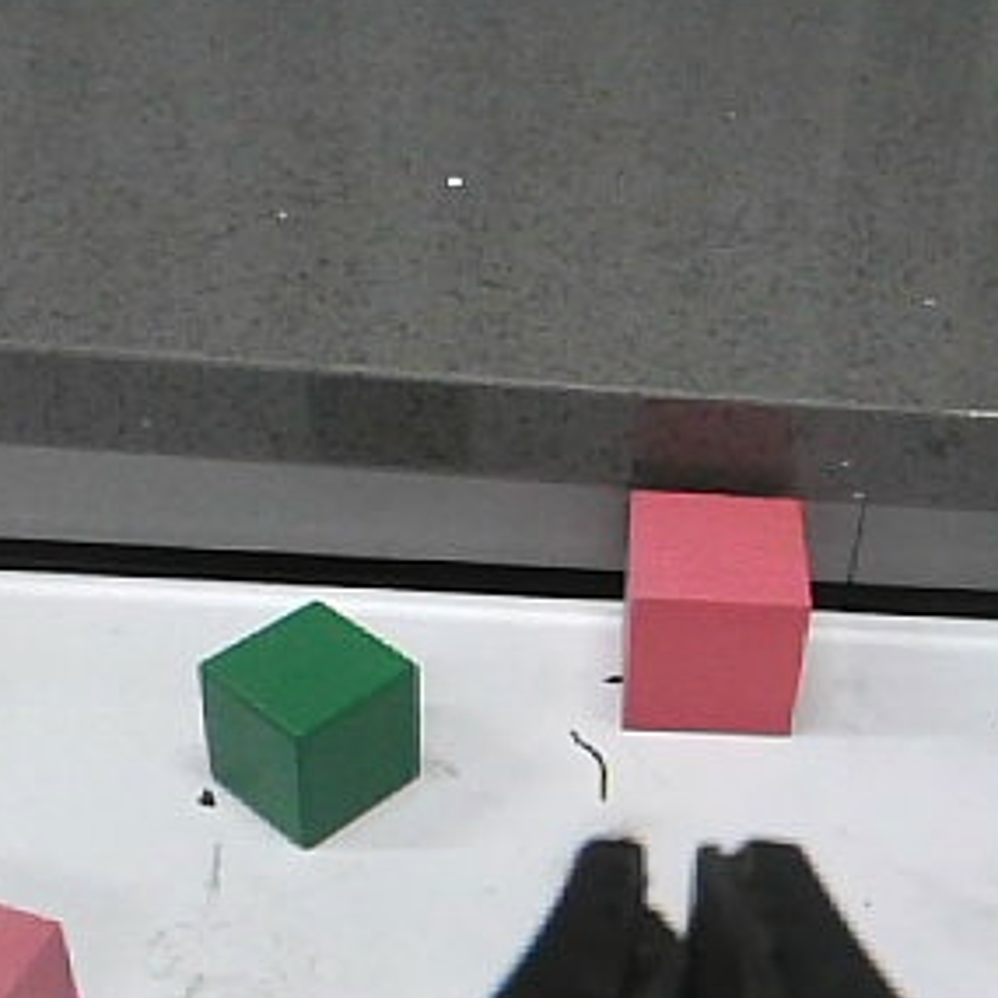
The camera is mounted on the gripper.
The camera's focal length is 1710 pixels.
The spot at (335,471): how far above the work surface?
roughly 1.9 inches

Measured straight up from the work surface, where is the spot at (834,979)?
roughly 12.9 inches

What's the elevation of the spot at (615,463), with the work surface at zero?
roughly 2.4 inches

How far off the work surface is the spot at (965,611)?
roughly 0.0 inches

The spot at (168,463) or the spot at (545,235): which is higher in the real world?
the spot at (545,235)

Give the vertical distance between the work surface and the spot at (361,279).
roughly 3.7 inches

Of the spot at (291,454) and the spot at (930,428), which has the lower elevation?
the spot at (291,454)

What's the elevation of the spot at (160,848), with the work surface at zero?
roughly 0.0 inches

